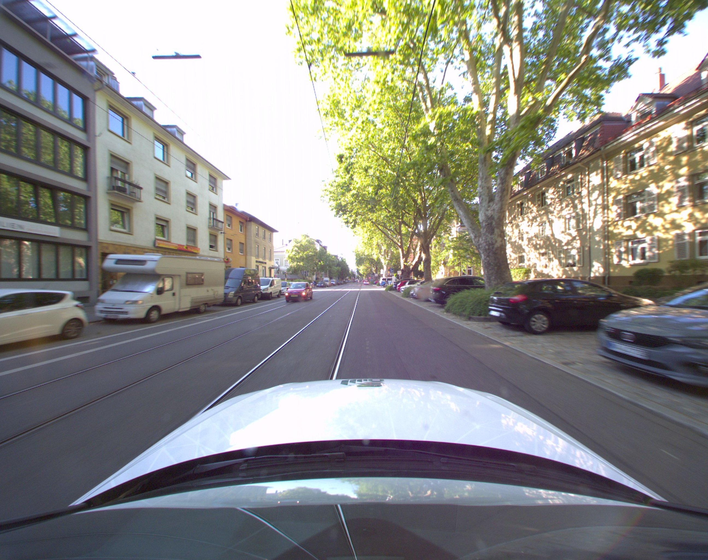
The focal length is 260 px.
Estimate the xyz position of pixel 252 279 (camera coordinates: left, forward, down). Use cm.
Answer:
(818, 2034, 11)

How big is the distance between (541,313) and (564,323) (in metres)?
0.72

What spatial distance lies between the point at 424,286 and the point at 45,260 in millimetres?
21132

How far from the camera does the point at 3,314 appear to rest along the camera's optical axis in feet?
21.2

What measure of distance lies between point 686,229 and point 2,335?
1097 inches

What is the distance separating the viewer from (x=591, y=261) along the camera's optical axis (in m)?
20.1

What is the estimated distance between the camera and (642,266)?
54.8ft

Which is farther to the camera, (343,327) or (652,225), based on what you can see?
(652,225)

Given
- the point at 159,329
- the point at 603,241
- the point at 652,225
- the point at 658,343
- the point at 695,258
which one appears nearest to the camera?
the point at 658,343

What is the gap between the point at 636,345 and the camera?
3846mm

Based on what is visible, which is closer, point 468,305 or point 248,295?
point 468,305

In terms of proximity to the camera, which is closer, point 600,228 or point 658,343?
point 658,343

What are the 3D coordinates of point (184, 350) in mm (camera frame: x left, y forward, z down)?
(4004, 6078, 1619)

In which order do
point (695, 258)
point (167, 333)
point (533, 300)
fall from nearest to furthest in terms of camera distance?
point (533, 300) < point (167, 333) < point (695, 258)

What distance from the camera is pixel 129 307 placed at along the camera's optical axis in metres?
10.2

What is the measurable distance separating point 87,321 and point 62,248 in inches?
387

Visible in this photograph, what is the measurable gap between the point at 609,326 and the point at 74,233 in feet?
73.7

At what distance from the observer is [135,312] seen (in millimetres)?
10235

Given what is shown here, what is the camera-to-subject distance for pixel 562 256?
75.4 ft

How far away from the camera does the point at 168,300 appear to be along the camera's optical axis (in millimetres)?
11697

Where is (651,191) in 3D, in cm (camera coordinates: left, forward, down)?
(-1776, 1605, -518)

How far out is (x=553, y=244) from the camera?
79.0 feet

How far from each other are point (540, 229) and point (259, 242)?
114ft
